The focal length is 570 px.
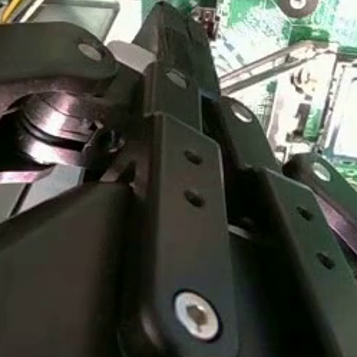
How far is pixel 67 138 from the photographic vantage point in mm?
118

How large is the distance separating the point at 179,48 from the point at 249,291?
0.08 metres

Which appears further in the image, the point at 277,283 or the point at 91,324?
the point at 277,283

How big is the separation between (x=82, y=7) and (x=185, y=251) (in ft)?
0.46

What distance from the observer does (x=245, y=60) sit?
195 mm

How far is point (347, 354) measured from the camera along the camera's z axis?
0.254 ft

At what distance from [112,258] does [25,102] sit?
0.05m

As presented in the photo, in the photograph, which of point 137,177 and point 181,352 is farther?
point 137,177

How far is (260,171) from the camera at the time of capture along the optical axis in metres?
0.11

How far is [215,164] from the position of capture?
10.4 centimetres

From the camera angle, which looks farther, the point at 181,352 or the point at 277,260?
the point at 277,260

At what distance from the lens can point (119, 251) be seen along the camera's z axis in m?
0.08

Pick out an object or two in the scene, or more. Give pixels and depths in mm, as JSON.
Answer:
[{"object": "thin lever", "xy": [265, 63], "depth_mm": 193}]

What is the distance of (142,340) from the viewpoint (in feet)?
0.22

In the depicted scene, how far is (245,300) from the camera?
8.9 cm

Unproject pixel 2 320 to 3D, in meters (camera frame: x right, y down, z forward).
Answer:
(-0.020, 0.016, 0.063)

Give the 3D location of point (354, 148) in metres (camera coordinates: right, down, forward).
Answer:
(0.061, -0.011, 0.205)
